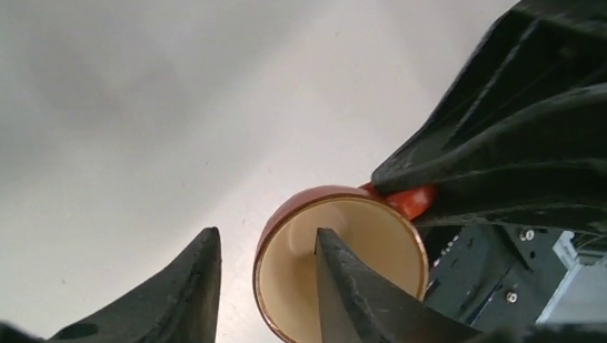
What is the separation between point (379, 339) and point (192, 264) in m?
0.055

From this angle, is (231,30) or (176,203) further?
(231,30)

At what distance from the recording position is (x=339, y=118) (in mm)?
335

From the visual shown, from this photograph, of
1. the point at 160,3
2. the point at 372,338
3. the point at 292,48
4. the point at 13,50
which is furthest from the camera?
the point at 292,48

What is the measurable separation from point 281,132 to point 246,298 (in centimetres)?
10.8

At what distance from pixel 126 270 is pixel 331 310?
0.636 feet

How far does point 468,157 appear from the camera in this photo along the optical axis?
14.6 cm

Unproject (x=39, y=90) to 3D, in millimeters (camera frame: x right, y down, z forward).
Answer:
(-140, -43, 244)

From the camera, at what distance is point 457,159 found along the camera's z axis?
150 millimetres

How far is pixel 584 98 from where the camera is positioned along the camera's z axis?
0.105 meters

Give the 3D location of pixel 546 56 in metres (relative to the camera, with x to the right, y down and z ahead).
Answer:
(0.073, -0.035, 0.150)

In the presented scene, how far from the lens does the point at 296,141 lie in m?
0.318

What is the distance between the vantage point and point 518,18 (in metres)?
0.156

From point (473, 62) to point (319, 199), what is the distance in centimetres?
7.4

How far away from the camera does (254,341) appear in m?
0.298

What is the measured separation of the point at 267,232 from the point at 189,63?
0.155 m

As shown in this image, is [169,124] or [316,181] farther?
[316,181]

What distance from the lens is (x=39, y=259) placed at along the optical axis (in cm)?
24.1

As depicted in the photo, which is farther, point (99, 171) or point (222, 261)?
point (222, 261)

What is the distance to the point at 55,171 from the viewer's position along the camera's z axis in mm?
247

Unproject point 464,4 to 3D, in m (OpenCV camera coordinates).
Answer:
(0.130, -0.135, 0.399)

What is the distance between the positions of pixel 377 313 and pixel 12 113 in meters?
0.233

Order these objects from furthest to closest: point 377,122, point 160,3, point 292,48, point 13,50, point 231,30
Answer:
1. point 377,122
2. point 292,48
3. point 231,30
4. point 160,3
5. point 13,50
